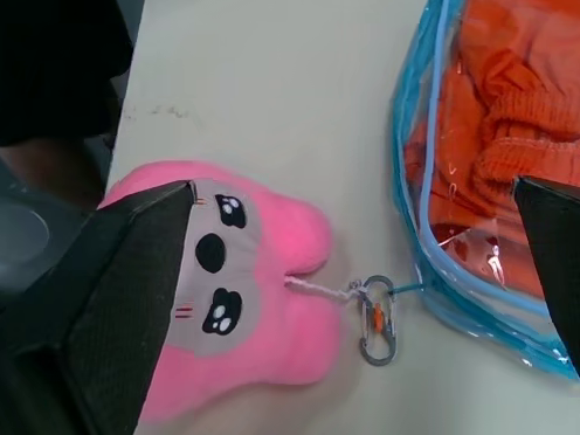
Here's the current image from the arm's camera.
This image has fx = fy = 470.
The width across the small clip near (379, 320) works out to 13 mm.
Taking its longest dimension, the small clip near (379, 320) measures about 34 mm.
Looking at the orange cloth near (573, 87) and the pink plush charm near (241, 329), the camera sits closer to the pink plush charm.
The distance from the camera to the small clip near (379, 320) comes out to 183 mm.
